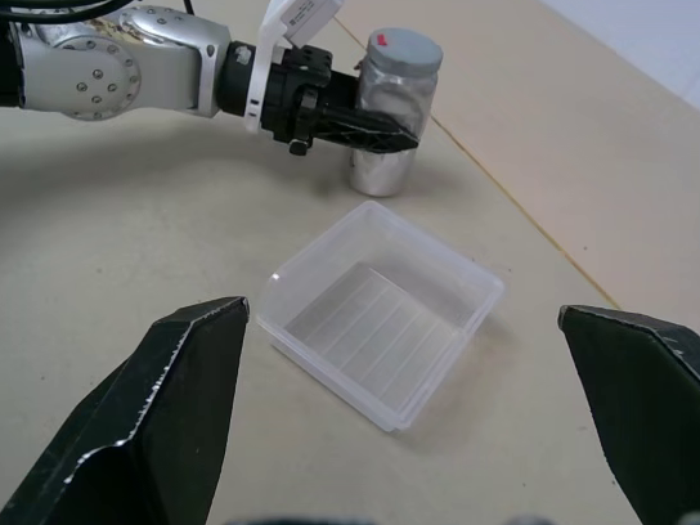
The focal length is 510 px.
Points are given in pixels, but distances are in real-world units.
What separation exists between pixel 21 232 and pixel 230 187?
0.422 feet

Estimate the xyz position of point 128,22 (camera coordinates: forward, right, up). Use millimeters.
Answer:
(298, -128, 139)

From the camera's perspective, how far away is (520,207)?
0.414m

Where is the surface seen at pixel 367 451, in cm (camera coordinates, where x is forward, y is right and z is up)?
(25.0, 0.9, -9.3)

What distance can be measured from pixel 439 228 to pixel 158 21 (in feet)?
0.743

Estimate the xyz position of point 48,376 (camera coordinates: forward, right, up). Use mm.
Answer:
(246, -145, -55)

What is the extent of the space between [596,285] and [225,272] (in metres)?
0.260

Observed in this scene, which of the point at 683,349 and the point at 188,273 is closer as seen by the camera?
the point at 683,349

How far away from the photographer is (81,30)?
278 mm

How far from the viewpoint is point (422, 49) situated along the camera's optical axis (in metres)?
0.328

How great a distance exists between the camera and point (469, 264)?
302 mm

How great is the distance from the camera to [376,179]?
373 millimetres

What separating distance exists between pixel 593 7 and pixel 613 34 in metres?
0.051

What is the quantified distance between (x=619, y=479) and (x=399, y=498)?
173 millimetres

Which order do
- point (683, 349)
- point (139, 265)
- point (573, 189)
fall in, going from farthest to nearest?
1. point (573, 189)
2. point (139, 265)
3. point (683, 349)

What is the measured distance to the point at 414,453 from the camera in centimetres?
25.3

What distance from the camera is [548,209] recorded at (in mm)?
418

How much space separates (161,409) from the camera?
0.065 m

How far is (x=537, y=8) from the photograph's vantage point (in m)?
0.783

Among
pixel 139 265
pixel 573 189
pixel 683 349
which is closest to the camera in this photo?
pixel 683 349

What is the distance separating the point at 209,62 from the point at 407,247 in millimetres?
168

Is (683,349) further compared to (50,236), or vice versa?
(50,236)

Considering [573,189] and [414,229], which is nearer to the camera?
[414,229]
